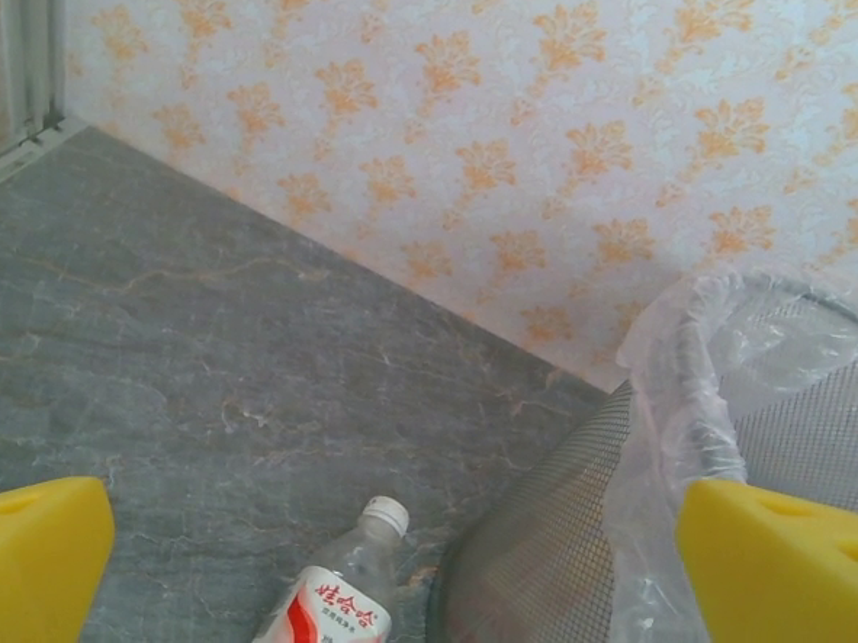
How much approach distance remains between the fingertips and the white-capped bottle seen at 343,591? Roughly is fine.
The white-capped bottle seen at 343,591 is 15 centimetres ahead.
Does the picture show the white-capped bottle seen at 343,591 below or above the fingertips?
The white-capped bottle seen at 343,591 appears below the fingertips in the picture.
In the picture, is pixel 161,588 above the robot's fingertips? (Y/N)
N.
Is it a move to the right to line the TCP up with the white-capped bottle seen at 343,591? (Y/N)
N
